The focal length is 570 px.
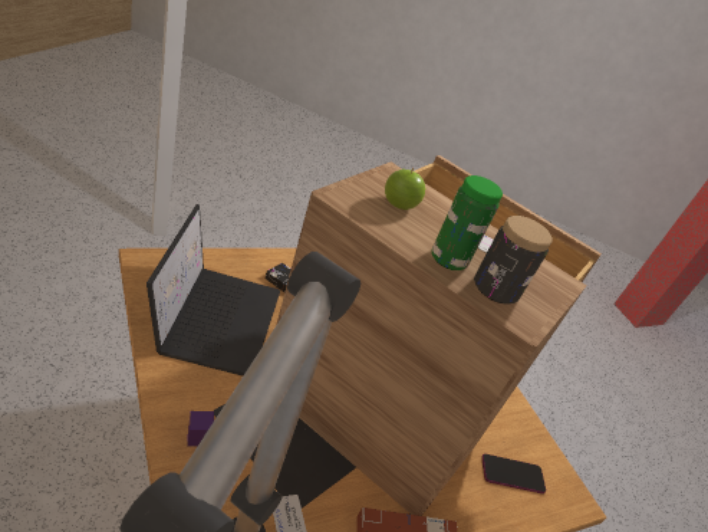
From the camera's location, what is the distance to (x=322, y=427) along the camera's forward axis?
3.896ft

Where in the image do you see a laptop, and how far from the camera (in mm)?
(206, 308), 1389 mm

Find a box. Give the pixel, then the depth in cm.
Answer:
(407,529), 104.5 cm

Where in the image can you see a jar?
(466, 223)

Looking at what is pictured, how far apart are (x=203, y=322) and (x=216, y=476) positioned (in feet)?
3.11

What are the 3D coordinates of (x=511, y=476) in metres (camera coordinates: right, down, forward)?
(0.355, 0.472, 1.242)

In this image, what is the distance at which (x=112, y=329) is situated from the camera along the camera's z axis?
2287 mm

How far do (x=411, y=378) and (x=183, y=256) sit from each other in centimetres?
63.2

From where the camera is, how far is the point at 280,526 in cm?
102.3

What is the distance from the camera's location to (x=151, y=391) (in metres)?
1.18

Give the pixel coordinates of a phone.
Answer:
(513,473)

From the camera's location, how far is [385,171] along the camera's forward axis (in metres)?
1.11

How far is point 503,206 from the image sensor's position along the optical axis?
1.21 meters

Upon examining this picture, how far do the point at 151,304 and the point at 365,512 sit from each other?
1.940ft

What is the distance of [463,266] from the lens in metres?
0.90

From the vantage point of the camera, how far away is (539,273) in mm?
977

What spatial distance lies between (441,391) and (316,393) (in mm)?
310

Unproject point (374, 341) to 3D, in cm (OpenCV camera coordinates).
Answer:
(3.6, 13.4, 100.6)
